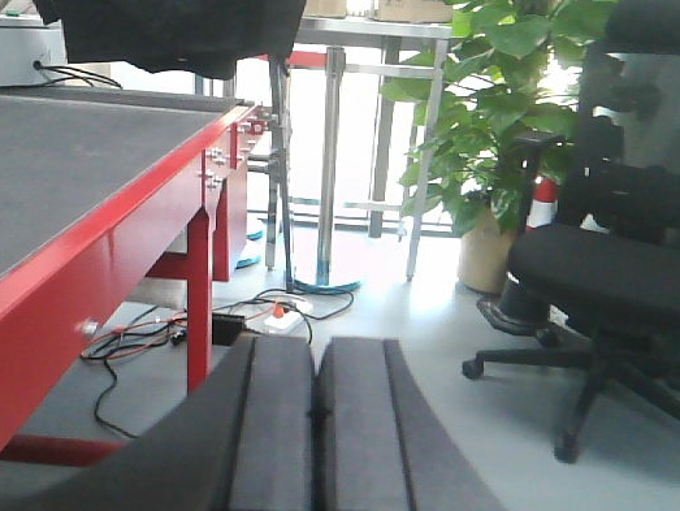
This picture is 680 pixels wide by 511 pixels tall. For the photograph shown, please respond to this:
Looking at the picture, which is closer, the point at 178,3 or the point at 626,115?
the point at 178,3

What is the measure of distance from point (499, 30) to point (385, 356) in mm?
2053

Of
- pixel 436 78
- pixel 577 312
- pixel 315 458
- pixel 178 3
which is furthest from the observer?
pixel 436 78

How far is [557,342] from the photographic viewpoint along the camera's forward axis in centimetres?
204.2

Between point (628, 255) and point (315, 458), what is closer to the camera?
point (315, 458)

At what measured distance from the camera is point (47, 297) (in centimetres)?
47.2

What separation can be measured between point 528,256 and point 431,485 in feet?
5.049

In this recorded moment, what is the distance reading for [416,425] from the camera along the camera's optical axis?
91 millimetres

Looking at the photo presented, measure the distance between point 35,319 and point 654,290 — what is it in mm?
1320

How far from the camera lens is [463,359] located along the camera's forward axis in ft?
6.546

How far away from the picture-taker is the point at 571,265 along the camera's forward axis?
1.507 metres

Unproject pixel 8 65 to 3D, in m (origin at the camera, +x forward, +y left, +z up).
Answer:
(1.336, 0.714, 0.409)

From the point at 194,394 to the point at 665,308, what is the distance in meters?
1.446

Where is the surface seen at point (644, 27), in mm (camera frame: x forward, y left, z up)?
(1745, -810, 609)

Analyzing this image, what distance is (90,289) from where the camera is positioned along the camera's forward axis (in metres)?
0.517

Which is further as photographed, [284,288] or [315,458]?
[284,288]

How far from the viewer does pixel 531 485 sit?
1.465 metres

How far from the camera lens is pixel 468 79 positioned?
2429 millimetres

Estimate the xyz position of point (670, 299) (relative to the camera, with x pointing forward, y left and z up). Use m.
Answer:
(1.384, -0.689, -0.092)

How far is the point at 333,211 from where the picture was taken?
7.692ft

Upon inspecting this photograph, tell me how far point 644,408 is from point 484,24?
4.081 feet

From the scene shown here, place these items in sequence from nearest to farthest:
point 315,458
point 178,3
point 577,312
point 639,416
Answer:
point 315,458 → point 178,3 → point 577,312 → point 639,416

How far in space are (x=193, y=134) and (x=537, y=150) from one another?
97.6 centimetres
